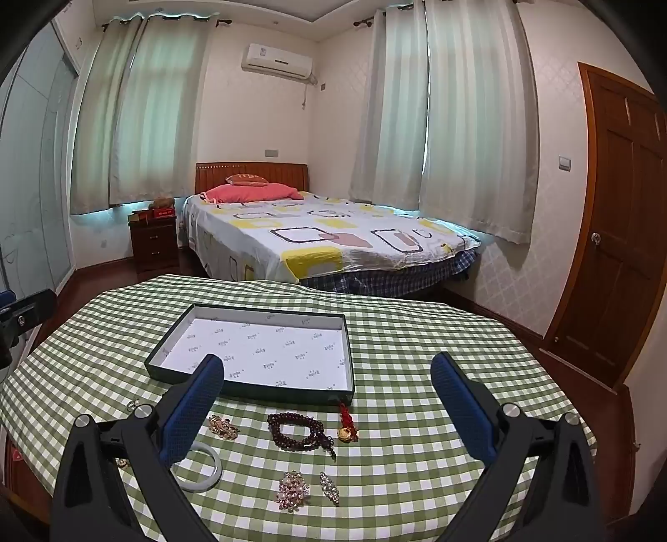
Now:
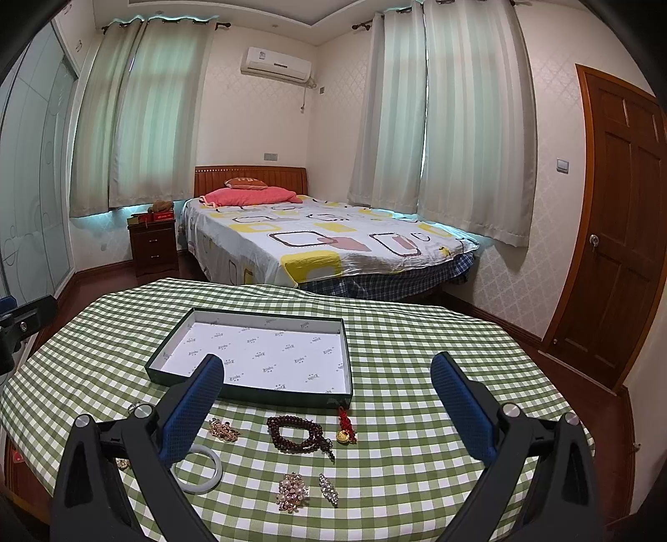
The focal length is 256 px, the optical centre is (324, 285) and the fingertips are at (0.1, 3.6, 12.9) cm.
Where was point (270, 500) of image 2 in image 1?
[270, 498]
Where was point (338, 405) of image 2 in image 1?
[339, 402]
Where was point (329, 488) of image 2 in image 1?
[330, 486]
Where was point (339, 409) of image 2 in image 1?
[340, 406]
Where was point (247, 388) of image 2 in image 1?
[248, 385]
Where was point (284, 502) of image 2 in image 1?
[284, 501]
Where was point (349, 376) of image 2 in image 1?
[350, 373]
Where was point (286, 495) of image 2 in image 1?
[286, 493]
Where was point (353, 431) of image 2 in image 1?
[354, 428]
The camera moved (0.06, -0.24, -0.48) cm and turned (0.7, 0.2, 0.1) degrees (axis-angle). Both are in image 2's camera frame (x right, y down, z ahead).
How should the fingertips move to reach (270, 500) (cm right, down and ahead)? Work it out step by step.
Same point in image 1: (270, 498)
Lens distortion: too large to triangulate
Depth by eye ~ 20.2 cm
Right of the camera ~ -5.9 cm
Down from the camera ~ 23.6 cm
From the fingertips = (right, down, depth) - fingertips = (-5.9, 23.6, 20.2) - (0.1, 3.6, 12.9) = (-6.0, 20.0, 7.3) cm
Between the fingers? no
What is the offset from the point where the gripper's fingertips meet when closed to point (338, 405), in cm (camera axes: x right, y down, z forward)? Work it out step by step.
Same point in image 1: (339, 402)
Lens distortion: small
Corrected for the turn = (339, 402) rotated by (-0.7, -0.2, -0.1) degrees = (338, 406)
Disparity in y = 406 - 405 = 1 px, too small to triangulate
Depth by eye ~ 33.9 cm
Right of the camera ~ 1.9 cm
Down from the camera ~ 17.2 cm
From the fingertips = (right, down, depth) - fingertips = (1.9, 17.2, 33.9) - (0.1, 3.6, 12.9) = (1.8, 13.6, 21.0) cm
Between the fingers? no
